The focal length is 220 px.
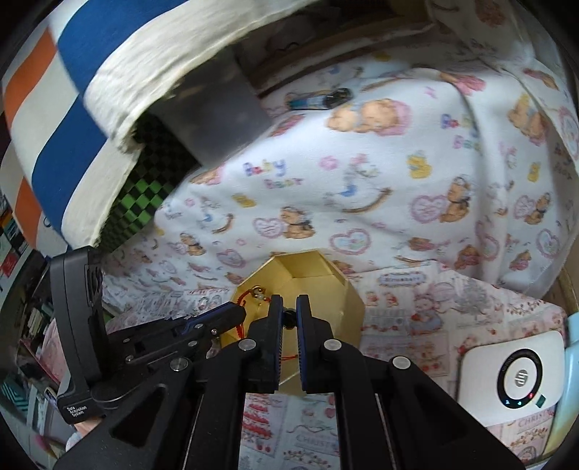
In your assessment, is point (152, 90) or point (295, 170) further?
point (295, 170)

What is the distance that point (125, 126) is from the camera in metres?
0.085

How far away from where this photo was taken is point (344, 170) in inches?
5.08

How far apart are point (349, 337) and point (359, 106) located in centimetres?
15.0

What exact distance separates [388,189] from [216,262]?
8.12 inches

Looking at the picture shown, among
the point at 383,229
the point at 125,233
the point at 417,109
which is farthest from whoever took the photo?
the point at 125,233

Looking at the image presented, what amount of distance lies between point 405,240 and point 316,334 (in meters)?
0.121

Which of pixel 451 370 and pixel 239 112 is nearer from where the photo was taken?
pixel 451 370

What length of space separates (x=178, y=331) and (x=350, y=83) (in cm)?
24.6

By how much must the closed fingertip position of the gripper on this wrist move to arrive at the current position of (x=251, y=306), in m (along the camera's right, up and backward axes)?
(-0.041, -0.030, -0.096)

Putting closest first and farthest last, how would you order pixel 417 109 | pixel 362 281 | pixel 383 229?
pixel 417 109, pixel 383 229, pixel 362 281

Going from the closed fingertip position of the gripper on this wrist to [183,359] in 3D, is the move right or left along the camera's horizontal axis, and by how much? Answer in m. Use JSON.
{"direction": "left", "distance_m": 0.041}

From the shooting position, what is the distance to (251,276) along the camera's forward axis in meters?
0.221

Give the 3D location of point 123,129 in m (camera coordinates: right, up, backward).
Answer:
(-0.093, 0.064, -0.086)

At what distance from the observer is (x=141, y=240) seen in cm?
26.4

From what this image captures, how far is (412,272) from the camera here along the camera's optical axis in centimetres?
17.9

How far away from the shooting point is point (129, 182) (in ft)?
0.611

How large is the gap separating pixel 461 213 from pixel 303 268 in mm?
157

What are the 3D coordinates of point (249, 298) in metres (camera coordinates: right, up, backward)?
(-0.042, -0.057, -0.225)

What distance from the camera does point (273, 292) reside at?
0.780ft

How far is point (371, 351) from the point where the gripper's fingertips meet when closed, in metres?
0.077

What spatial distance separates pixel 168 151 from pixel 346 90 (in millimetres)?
231

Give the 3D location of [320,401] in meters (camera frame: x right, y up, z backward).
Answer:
(0.023, -0.118, -0.134)

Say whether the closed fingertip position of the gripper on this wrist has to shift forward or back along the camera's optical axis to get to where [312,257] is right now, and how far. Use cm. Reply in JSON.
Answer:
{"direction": "forward", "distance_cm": 7.7}

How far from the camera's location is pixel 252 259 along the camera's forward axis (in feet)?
0.773

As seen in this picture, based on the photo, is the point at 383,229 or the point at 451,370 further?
the point at 383,229

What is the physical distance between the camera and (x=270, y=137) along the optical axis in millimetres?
142
